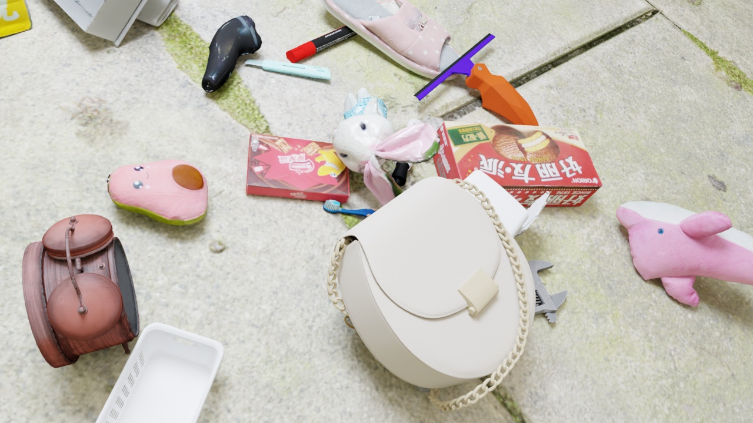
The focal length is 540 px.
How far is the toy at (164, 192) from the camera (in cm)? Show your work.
Opposite edges: (108, 192), (208, 192)
Physical size parallel to the image plane ≈ 11.6 cm
Size in pixels = 208 − 108 = 100 px
Depth = focal length × physical size ÷ size in pixels = 540 × 11.6 ÷ 100 = 62.6 cm
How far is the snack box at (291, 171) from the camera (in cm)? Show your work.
Opposite edges: (247, 163), (348, 173)
Physical size parallel to the image plane ≈ 13.5 cm
Size in pixels = √((348 − 247)² + (173 − 163)²) = 101 px
Depth = focal length × physical size ÷ size in pixels = 540 × 13.5 ÷ 101 = 72.2 cm
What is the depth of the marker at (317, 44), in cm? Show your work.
Opposite edges: (288, 59), (350, 29)
Physical size parallel to the image plane ≈ 11.1 cm
Size in pixels = √((350 − 288)² + (59 − 29)²) = 69 px
Depth = focal length × physical size ÷ size in pixels = 540 × 11.1 ÷ 69 = 86.9 cm
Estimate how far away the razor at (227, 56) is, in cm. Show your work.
Opposite edges: (255, 27), (201, 82)
Physical size parallel to the image plane ≈ 11.1 cm
Size in pixels = √((255 − 201)² + (82 − 27)²) = 77 px
Depth = focal length × physical size ÷ size in pixels = 540 × 11.1 ÷ 77 = 77.8 cm
